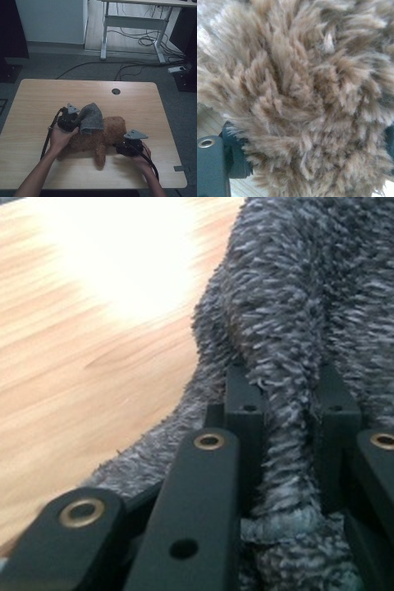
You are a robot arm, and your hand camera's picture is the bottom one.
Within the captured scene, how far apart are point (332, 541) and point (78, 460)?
0.532 feet

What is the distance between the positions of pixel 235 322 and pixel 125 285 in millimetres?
197

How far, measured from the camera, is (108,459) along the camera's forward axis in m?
0.210

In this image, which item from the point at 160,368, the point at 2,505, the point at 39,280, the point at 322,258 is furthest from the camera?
the point at 39,280

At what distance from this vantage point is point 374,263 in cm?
11.9

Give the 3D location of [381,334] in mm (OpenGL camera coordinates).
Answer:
(59, 19, -110)

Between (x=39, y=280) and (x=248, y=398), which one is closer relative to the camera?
(x=248, y=398)

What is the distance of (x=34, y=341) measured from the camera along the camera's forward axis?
262 mm

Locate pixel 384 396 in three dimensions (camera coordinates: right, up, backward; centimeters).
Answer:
(5.3, -0.1, -9.7)

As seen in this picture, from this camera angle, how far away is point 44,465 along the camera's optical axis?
0.213 m

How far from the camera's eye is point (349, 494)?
3.15 inches

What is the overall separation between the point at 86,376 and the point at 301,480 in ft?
0.607

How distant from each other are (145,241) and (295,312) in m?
0.244

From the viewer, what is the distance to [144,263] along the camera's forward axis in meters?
0.294

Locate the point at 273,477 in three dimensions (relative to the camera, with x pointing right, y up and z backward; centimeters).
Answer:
(1.8, -2.0, -8.6)

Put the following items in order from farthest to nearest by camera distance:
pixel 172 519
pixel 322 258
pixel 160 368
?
pixel 160 368 > pixel 322 258 > pixel 172 519

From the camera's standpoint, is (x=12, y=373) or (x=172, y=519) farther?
(x=12, y=373)

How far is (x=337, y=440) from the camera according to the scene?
0.268 feet

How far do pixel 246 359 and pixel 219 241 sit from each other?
0.751 ft

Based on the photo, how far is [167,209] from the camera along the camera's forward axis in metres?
0.329

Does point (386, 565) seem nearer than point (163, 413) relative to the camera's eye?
Yes

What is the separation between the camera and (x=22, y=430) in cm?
22.6
